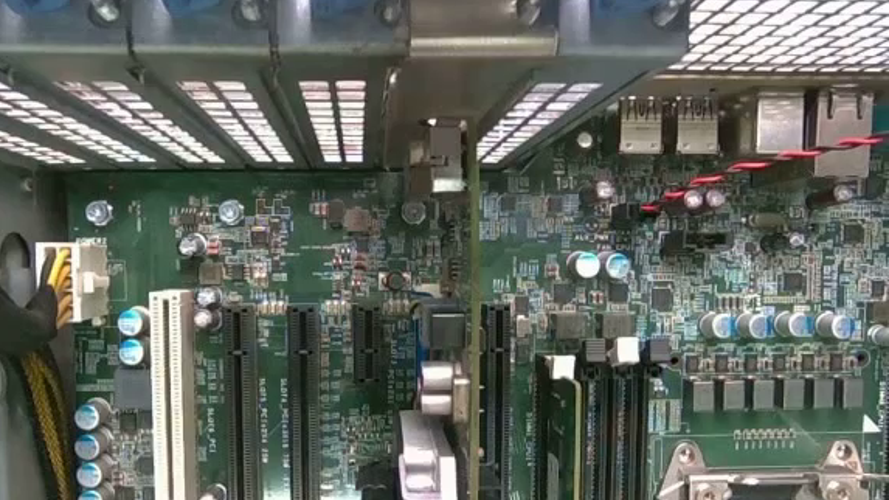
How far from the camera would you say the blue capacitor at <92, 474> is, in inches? 7.5 inches
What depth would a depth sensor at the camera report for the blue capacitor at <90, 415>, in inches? 7.4 inches
